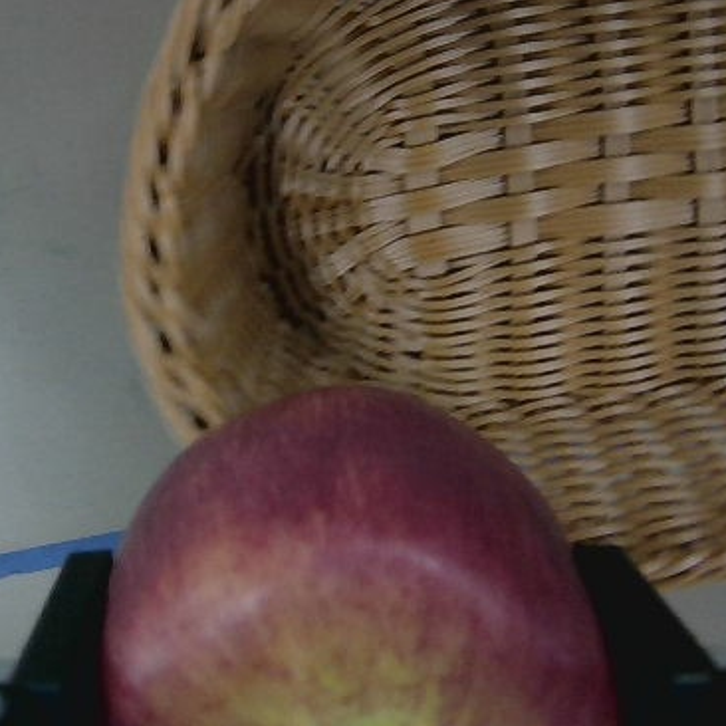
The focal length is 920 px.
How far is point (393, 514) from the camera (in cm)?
12.4
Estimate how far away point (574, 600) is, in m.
0.13
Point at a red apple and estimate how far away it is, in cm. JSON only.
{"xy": [340, 564], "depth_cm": 11.8}
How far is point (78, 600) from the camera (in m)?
0.13
